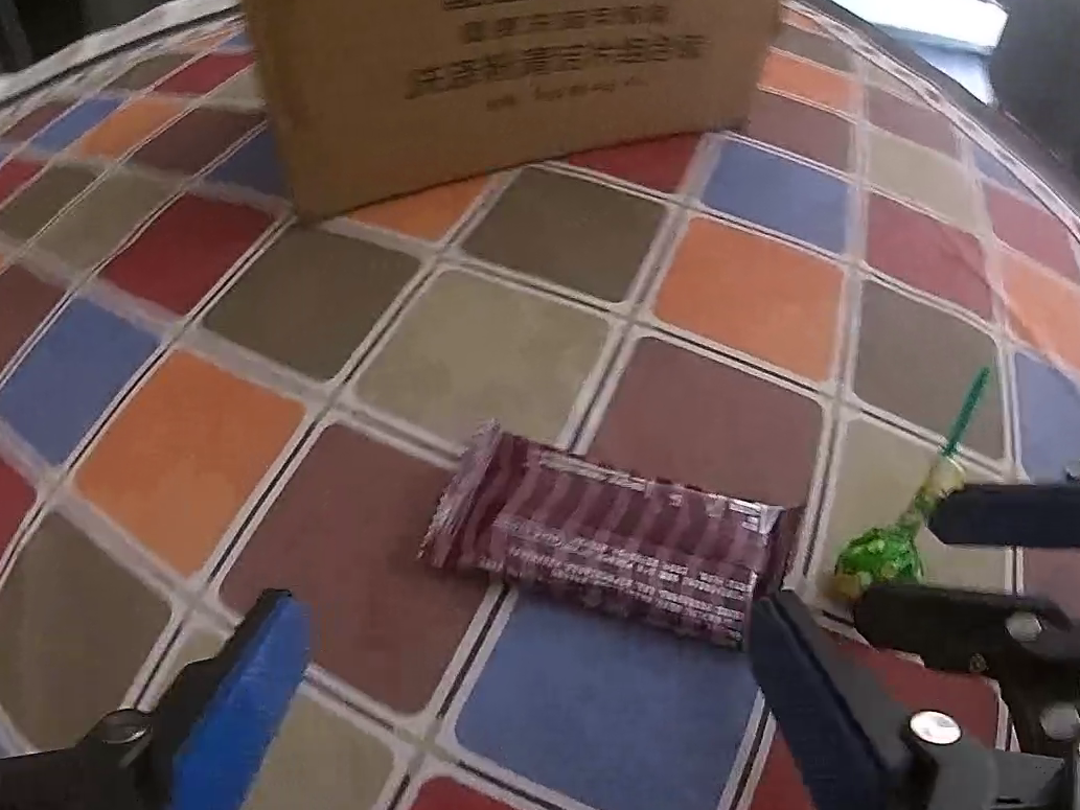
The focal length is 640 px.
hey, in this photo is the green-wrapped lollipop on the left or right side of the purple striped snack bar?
right
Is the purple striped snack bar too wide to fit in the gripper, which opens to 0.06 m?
no
